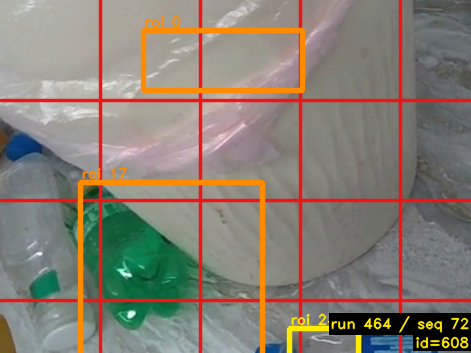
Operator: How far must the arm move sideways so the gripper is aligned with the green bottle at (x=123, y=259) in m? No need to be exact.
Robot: left: 0.10 m
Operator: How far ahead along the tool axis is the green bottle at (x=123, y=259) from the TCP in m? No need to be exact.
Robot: 0.23 m
